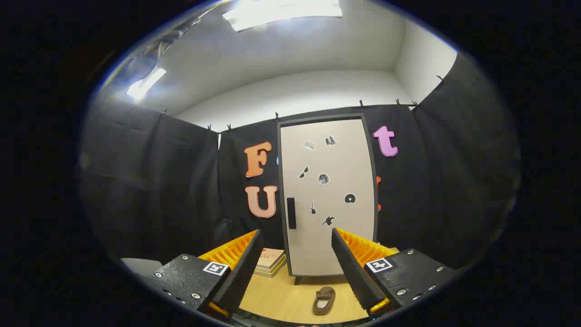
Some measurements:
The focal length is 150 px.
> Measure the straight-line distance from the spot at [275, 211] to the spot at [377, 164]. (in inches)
35.1
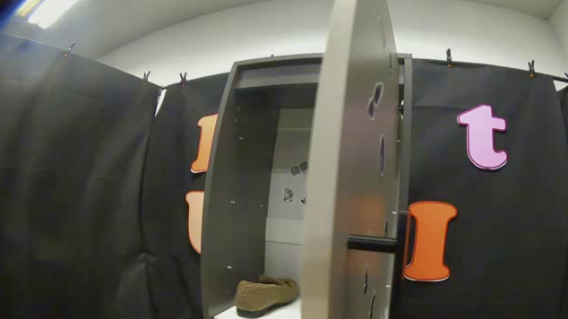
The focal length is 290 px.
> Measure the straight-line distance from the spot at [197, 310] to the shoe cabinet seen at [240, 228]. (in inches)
27.8
